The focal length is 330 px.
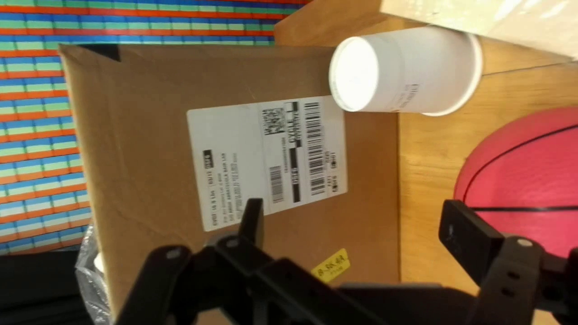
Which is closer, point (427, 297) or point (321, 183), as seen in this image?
point (427, 297)

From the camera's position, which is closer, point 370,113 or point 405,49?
point 405,49

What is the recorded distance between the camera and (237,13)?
0.845 m

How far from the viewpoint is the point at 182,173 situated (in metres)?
0.263

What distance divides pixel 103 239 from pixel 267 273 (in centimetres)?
20.0

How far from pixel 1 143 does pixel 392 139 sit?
78.6 cm

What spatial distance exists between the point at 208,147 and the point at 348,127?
0.490 feet

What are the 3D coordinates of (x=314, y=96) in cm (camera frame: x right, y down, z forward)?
(2.2, -6.5, 31.6)

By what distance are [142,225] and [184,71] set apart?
12.2cm

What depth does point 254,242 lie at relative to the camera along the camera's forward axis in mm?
126

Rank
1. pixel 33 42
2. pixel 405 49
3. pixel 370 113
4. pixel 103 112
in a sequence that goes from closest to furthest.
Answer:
pixel 103 112, pixel 405 49, pixel 370 113, pixel 33 42

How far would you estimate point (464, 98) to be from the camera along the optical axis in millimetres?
304

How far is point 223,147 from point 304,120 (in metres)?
0.084

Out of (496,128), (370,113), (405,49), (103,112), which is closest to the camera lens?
(103,112)

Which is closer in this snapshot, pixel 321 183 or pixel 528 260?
pixel 528 260

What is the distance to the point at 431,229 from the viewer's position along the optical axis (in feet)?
1.201

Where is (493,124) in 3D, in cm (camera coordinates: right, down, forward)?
(17.6, -3.5, 28.8)

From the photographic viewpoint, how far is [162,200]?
25.8 cm

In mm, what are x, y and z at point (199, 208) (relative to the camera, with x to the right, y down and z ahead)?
(-75, 37, 274)

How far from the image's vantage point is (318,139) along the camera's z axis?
326 mm

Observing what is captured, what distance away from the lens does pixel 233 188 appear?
0.941ft

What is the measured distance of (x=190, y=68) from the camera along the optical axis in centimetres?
25.6

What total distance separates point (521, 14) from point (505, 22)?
10 mm
